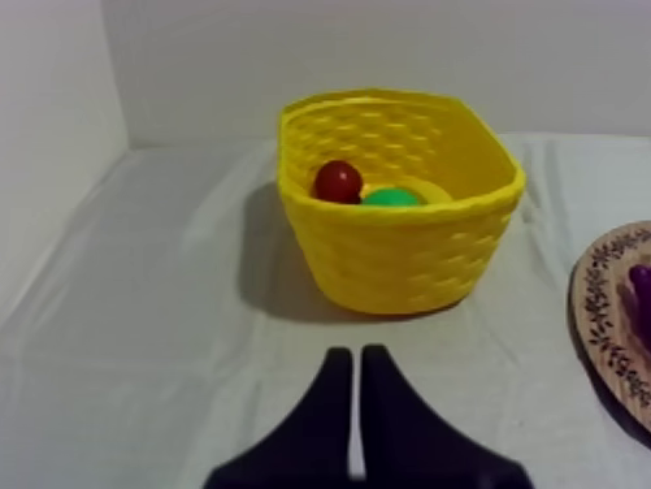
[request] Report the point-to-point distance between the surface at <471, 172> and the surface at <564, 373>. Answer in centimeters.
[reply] 21.4
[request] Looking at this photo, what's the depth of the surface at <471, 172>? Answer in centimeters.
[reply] 46.4
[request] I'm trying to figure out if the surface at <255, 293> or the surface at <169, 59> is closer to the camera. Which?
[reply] surface at <255, 293>
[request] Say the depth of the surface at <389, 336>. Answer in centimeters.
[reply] 39.0
